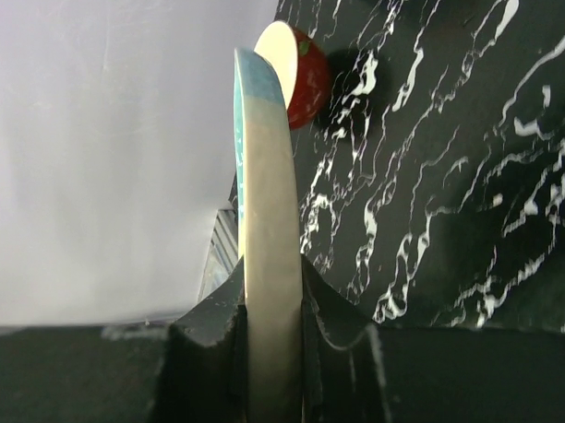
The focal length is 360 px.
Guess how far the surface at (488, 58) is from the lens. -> 24.5 cm.
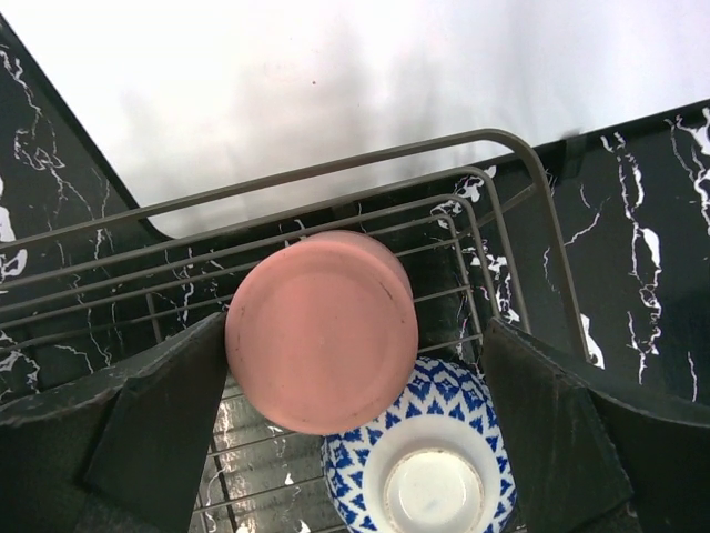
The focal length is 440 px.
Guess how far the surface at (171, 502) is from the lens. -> 10.0 cm.
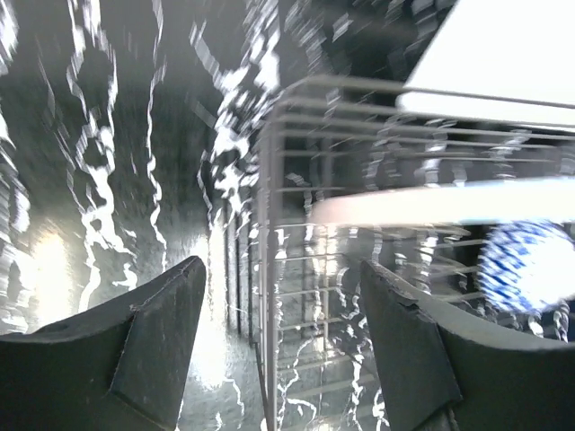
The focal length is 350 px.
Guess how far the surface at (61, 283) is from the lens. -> 25.7 cm.
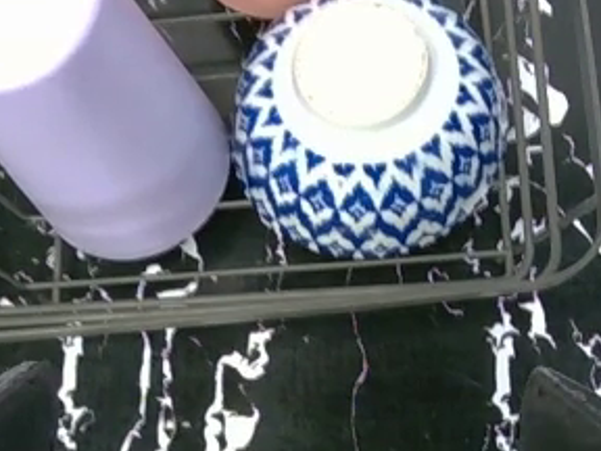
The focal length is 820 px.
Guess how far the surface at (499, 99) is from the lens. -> 32.2 cm.
